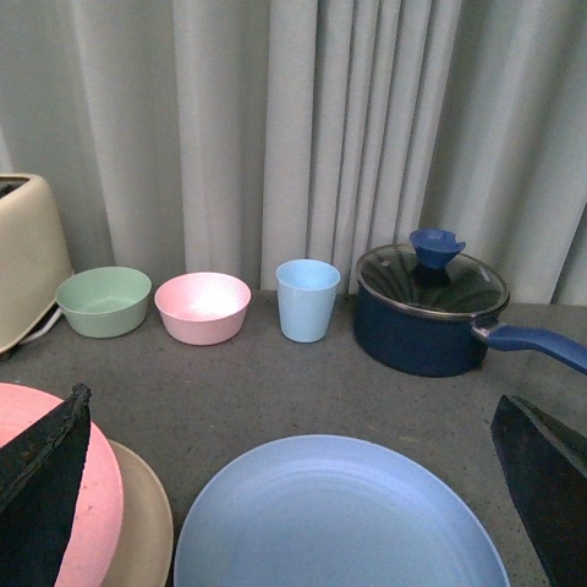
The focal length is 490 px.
In the gripper frame, where vertically is the light blue plate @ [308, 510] compared with the gripper's line of pointing?
(A) down: 26.7 centimeters
(B) up: 26.7 centimeters
A
Exercise: find the lateral displacement from the fingertips to the light blue plate.
(A) right: 4.0 centimeters
(B) left: 4.0 centimeters
A
How far forward along the gripper's axis does the light blue plate sit relative to the gripper's fingertips?
(A) 101.7 centimeters
(B) 17.3 centimeters
(C) 56.3 centimeters
(D) 31.2 centimeters
B
